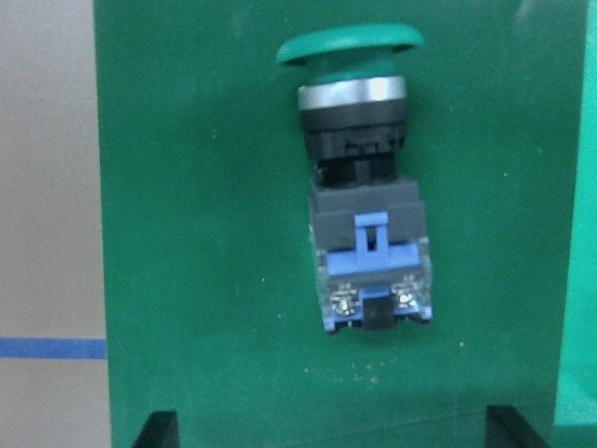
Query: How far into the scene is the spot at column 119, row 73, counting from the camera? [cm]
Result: Around 15.2 cm.
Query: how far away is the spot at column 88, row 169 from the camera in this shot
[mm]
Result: Around 225 mm.
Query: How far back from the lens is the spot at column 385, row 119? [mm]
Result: Around 139 mm.
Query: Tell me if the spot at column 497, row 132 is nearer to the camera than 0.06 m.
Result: No.
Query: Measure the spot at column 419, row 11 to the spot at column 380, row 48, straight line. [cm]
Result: Around 2.6 cm.
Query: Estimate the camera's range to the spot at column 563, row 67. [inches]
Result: Around 6.1 in.
